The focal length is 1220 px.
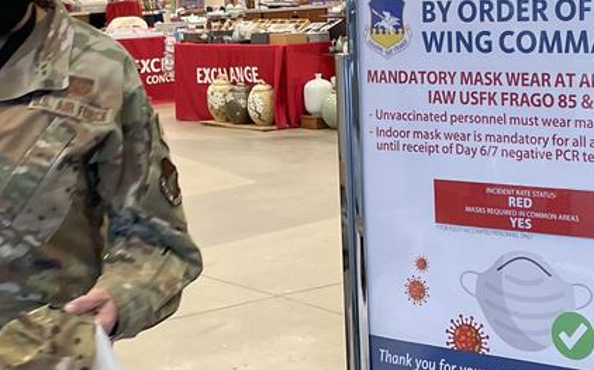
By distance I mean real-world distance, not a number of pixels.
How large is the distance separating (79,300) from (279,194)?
5539mm

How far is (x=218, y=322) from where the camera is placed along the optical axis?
4.62m

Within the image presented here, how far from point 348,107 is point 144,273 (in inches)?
19.3

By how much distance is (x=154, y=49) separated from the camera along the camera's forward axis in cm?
1179

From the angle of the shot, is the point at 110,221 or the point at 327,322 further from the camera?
the point at 327,322

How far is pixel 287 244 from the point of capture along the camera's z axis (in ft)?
19.1

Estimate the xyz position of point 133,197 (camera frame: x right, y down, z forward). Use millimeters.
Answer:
(-215, 17, 1594)

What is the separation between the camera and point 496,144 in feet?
5.87

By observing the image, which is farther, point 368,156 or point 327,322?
point 327,322

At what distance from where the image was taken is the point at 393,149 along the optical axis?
1.88 metres

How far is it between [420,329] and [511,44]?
461 millimetres

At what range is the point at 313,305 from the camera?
4780 mm

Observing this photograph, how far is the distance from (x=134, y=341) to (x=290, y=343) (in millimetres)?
573

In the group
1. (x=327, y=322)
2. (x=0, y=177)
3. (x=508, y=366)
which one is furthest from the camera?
(x=327, y=322)

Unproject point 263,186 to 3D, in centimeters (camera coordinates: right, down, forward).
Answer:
(-20, 1, 728)

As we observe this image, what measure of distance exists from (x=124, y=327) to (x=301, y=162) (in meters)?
6.57

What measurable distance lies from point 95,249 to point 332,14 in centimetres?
1003

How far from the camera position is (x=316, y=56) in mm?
9414

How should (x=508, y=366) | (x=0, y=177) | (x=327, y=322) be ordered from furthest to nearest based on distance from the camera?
(x=327, y=322), (x=508, y=366), (x=0, y=177)

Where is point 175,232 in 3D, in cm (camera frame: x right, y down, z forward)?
(-16, 6, 163)

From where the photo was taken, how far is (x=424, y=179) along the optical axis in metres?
1.86

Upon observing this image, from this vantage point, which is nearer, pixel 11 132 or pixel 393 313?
pixel 11 132

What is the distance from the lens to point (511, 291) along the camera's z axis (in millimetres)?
1802
